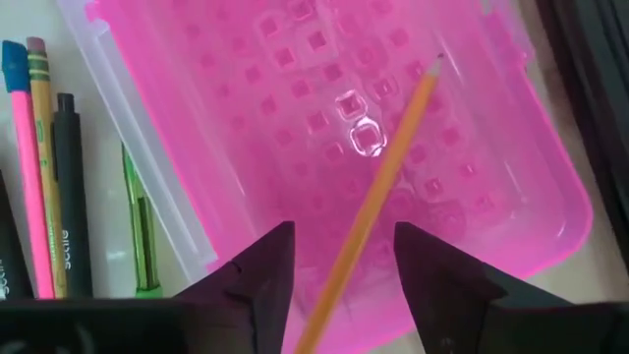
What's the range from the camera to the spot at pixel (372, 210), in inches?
Somewhere near 5.6 inches.

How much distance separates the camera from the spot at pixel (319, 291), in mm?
Close to 149 millimeters.

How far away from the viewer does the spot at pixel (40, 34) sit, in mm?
I'd estimate 157 millimeters.

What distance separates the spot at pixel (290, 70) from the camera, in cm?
15.2 centimeters.

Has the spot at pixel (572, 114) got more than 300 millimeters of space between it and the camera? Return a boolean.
False

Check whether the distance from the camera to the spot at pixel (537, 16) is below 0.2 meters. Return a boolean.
True

